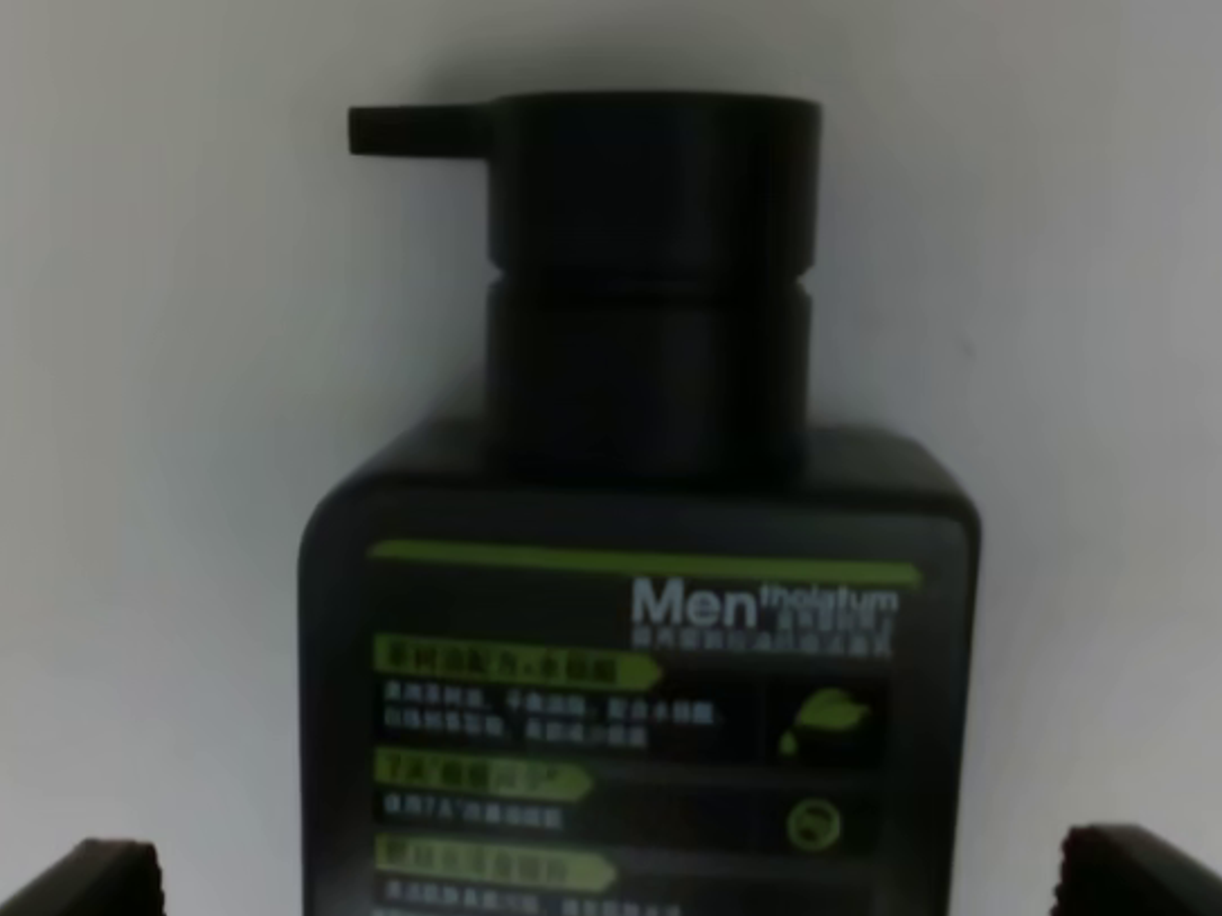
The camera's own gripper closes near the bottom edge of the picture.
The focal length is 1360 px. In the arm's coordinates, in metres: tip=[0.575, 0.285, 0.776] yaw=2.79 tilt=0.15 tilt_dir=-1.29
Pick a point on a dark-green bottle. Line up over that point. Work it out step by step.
Dark-green bottle: pixel (631, 743)
Where the gripper would land: (606, 846)
Offset right in the picture ≈ 0.003 m
Offset up in the picture ≈ 0.011 m
Picture right, in the arm's axes = (cos(yaw), sin(yaw)) = (cos(2.79), sin(2.79)) = (-0.939, 0.344)
Picture up, in the arm's axes = (-sin(yaw), cos(yaw)) = (-0.344, -0.939)
Move = offset right × picture right + offset up × picture up = 0.003 × (-0.939, 0.344) + 0.011 × (-0.344, -0.939) = (-0.007, -0.009) m
New position = tip + move = (0.575, 0.285) + (-0.007, -0.009) = (0.568, 0.276) m
Distance to move = √((-0.007)² + (-0.009)²) = 0.011 m
Lined up already (within 0.02 m)? 0.011 < 0.02, so yes
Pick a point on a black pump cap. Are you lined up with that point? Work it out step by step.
Black pump cap: pixel (649, 273)
Where the gripper would land: (606, 846)
Offset right in the picture ≈ 0.003 m
Offset up in the picture ≈ 0.052 m
Picture right, in the arm's axes = (cos(yaw), sin(yaw)) = (cos(2.79), sin(2.79)) = (-0.939, 0.344)
Picture up, in the arm's axes = (-sin(yaw), cos(yaw)) = (-0.344, -0.939)
Move = offset right × picture right + offset up × picture up = 0.003 × (-0.939, 0.344) + 0.052 × (-0.344, -0.939) = (-0.021, -0.048) m
New position = tip + move = (0.575, 0.285) + (-0.021, -0.048) = (0.554, 0.237) m
Distance to move = √((-0.021)² + (-0.048)²) = 0.052 m
Lined up (within 0.02 m)? 0.052 ≥ 0.02, so no
